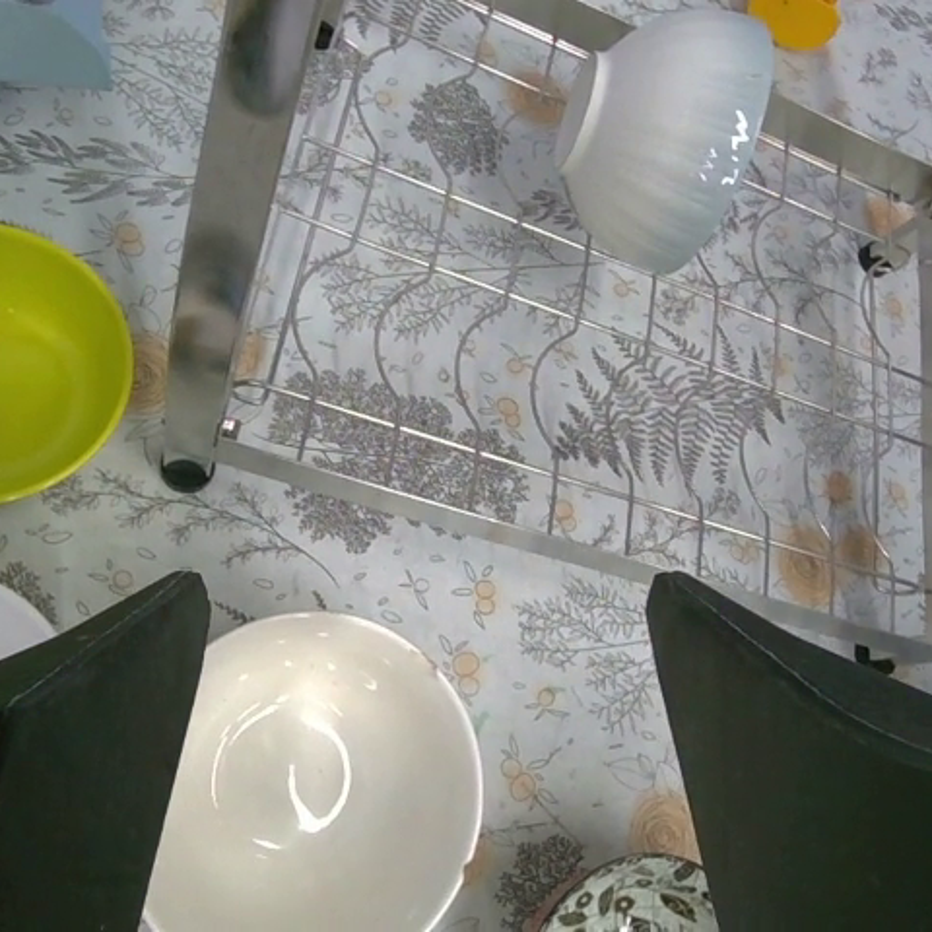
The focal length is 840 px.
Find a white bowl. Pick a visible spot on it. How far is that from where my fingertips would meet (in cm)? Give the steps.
Where the fingertips would meet: at (432, 580), depth ≈ 14.9 cm
White bowl: at (672, 92), depth ≈ 35.6 cm
Forward = object depth - fingertip depth = 35.6 - 14.9 = 20.7 cm
Right of the fingertips ≈ 10.0 cm
Down from the fingertips ≈ -18.3 cm
Distance = √(forward² + right² + down²) = √(20.7² + 10.0² + (-18.3)²) = 29.4 cm
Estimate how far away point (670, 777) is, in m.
0.405
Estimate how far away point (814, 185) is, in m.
0.553
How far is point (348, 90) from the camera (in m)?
0.454
